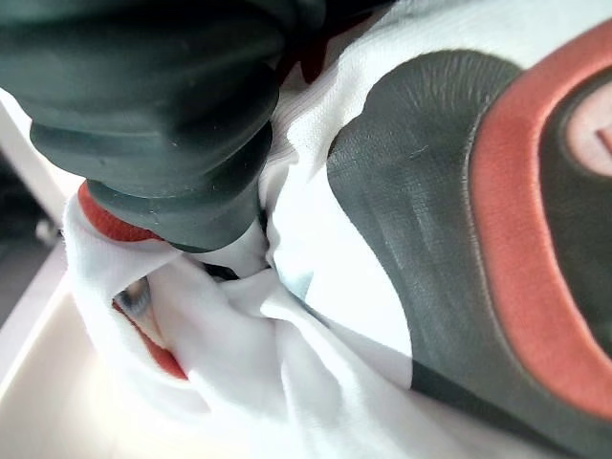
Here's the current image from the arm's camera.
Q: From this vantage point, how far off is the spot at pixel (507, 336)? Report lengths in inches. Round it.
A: That's 3 inches.
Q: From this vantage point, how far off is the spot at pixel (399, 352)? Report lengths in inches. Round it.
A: That's 3 inches.
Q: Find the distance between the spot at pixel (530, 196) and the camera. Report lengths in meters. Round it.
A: 0.07 meters.
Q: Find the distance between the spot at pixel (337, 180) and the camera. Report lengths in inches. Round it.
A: About 3 inches from the camera.
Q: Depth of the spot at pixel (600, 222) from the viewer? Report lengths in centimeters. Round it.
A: Looks like 6 centimeters.
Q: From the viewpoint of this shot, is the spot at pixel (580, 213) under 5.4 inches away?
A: yes
